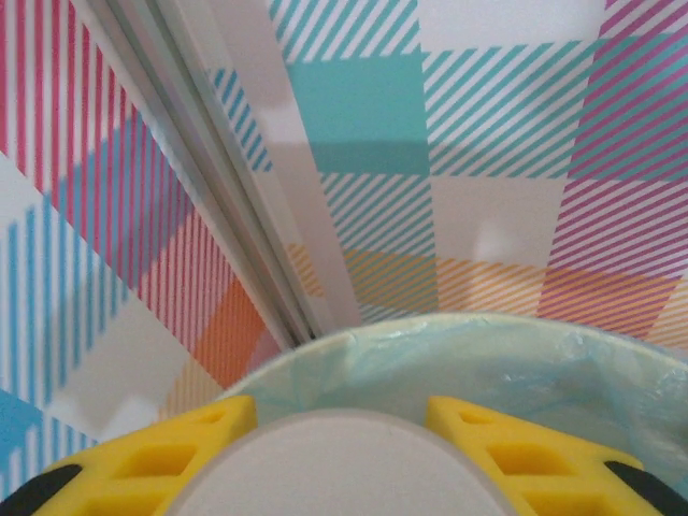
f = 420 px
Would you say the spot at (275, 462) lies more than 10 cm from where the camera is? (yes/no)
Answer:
No
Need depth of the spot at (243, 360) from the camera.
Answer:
43.7 cm
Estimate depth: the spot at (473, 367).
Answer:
17.4 cm
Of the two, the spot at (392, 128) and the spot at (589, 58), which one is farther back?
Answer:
The spot at (392, 128)
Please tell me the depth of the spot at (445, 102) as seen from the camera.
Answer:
25.6 cm
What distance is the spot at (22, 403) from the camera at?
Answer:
22.7 cm
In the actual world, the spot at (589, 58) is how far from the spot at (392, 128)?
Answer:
11.6 cm
